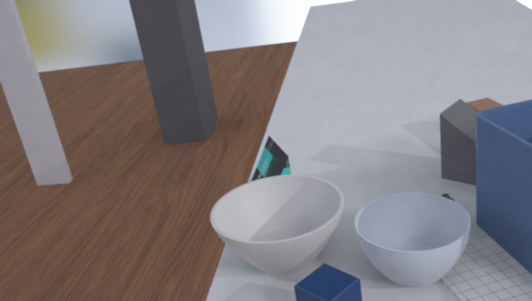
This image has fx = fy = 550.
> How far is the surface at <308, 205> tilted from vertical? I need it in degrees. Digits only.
31
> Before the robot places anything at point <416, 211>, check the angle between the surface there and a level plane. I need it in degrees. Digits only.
73
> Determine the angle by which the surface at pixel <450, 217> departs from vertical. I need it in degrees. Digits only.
16
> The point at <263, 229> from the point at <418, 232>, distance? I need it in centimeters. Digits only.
15.6
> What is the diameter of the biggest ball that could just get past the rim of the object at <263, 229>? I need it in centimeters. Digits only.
12.2
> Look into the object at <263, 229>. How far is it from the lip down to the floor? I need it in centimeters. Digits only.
4.8
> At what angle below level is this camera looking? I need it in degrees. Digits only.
23
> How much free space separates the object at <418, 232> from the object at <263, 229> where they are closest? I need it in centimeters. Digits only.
1.3
